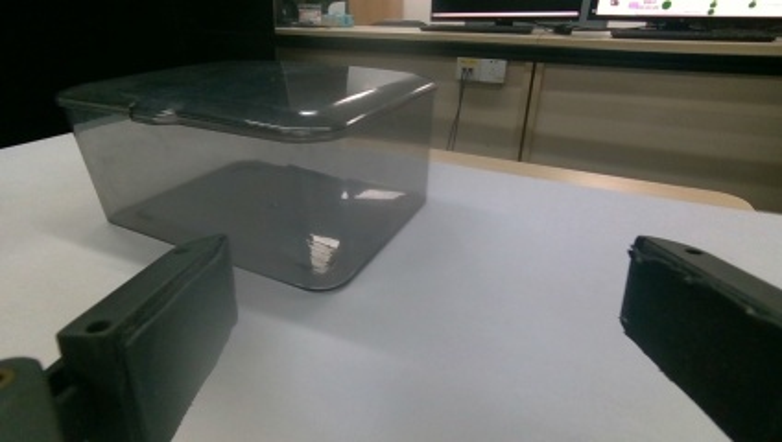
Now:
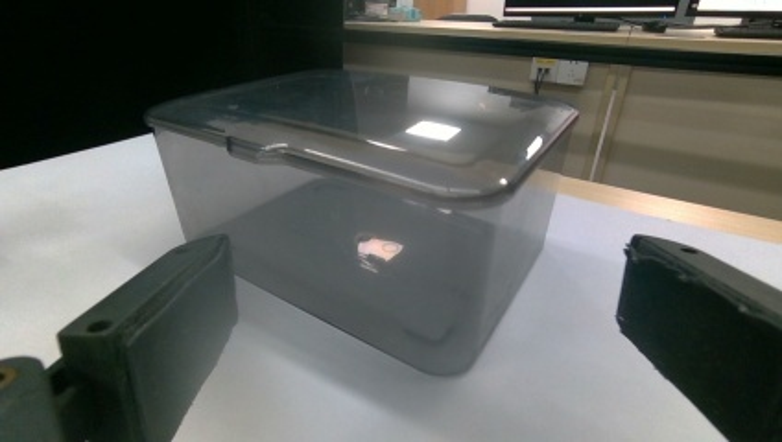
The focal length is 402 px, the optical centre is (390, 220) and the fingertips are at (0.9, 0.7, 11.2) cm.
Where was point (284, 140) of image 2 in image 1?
[177, 106]
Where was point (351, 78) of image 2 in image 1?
[252, 65]
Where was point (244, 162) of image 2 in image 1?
[144, 126]
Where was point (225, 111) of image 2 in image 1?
[131, 90]
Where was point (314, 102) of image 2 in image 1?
[210, 80]
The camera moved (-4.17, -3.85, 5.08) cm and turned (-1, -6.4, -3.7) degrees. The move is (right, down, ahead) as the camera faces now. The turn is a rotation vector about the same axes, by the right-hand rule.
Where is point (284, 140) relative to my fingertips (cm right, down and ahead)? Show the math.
In image 1: (177, 106)
Lens distortion: small
Without the rotation = (177, 106) rotated by (1, 6.4, 3.7) degrees = (238, 93)
Disparity in y = 93 - 140 = -47 px
Pixels from centre = 93 - 220 = -127 px
Depth = (focal length * move down - pixels from centre * move ahead) / disparity = (402 * (-3.85) - (-127) * 5.08) / (-47) = (-1547.7 - (-645.16)) / (-47) = -902.54 / (-47) = 19.2 cm
Right of the camera = (x - centre x) * depth / focal length = (284 - 390) * 19.2 / 402 = -5.1 cm
Down from the camera = (y - centre y) * depth / focal length = (140 - 220) * 19.2 / 402 = -3.8 cm
From the fingertips = (right, down, depth) - fingertips = (-5.1, -3.8, 19.2) - (0.9, 0.7, 11.2) = (-6.0, -4.5, 8.0) cm
Is that point where the fingertips would close? no
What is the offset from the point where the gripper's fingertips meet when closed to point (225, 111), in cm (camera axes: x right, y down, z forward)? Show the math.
In image 1: (131, 90)
Lens distortion: small
Without the rotation = (131, 90) rotated by (1, 6.4, 3.7) degrees = (198, 76)
Disparity in y = 76 - 111 = -35 px
Pixels from centre = 76 - 220 = -144 px
Depth = (focal length * move down - pixels from centre * move ahead) / disparity = (402 * (-3.85) - (-144) * 5.08) / (-35) = (-1547.7 - (-731.52)) / (-35) = -816.18 / (-35) = 23.3 cm
Right of the camera = (x - centre x) * depth / focal length = (225 - 390) * 23.3 / 402 = -9.6 cm
Down from the camera = (y - centre y) * depth / focal length = (111 - 220) * 23.3 / 402 = -6.3 cm
From the fingertips = (right, down, depth) - fingertips = (-9.6, -6.3, 23.3) - (0.9, 0.7, 11.2) = (-10.5, -7.0, 12.1) cm
Is that point where the fingertips would close? no
